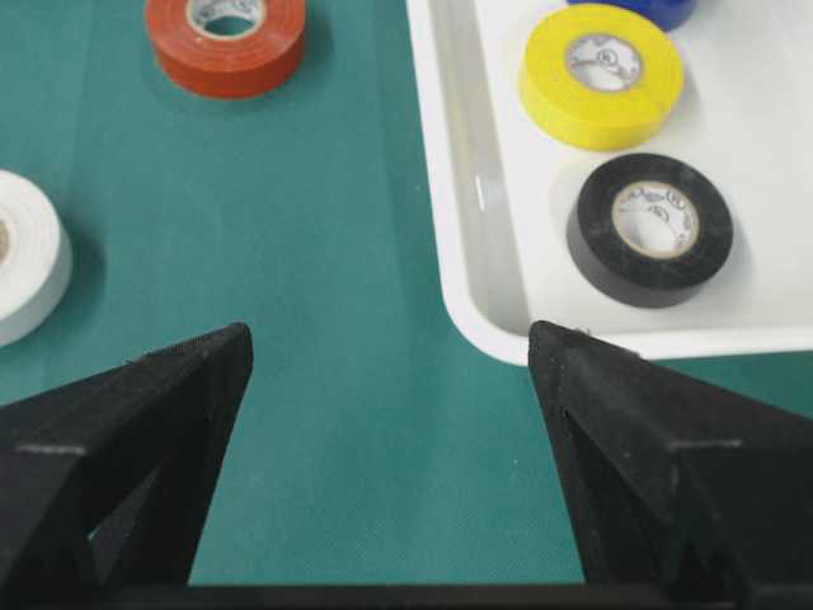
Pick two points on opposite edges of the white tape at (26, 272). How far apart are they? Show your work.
Actual size ≈ 5.9 cm
Edge pixels: (36, 186), (36, 328)
Size in the image = 328 - 186 = 142 px
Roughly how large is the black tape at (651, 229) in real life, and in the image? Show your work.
Actual size ≈ 6.5 cm
Edge pixels: (592, 174), (702, 284)
Size in the image = √((702 - 592)² + (284 - 174)²) = 156 px
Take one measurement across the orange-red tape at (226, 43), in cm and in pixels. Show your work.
Actual size ≈ 6.7 cm
Edge pixels: (155, 49), (304, 49)
Size in the image = 304 - 155 = 149 px
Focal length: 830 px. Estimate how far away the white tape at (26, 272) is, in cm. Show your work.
Distance = focal length · actual size / size in the image = 830 · 5.9 / 142 = 34.5 cm
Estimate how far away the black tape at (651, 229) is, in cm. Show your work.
Distance = focal length · actual size / size in the image = 830 · 6.5 / 156 = 34.6 cm
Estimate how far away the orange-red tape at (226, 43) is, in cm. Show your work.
Distance = focal length · actual size / size in the image = 830 · 6.7 / 149 = 37.3 cm
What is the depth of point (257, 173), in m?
0.365
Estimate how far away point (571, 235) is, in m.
0.353
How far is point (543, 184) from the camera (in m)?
0.371
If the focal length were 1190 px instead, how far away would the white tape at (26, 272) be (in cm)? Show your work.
Distance = focal length · actual size / size in the image = 1190 · 5.9 / 142 = 49.4 cm
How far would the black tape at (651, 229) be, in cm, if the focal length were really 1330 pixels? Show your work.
Distance = focal length · actual size / size in the image = 1330 · 6.5 / 156 = 55.4 cm
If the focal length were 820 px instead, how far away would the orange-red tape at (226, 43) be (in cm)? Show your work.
Distance = focal length · actual size / size in the image = 820 · 6.7 / 149 = 36.9 cm
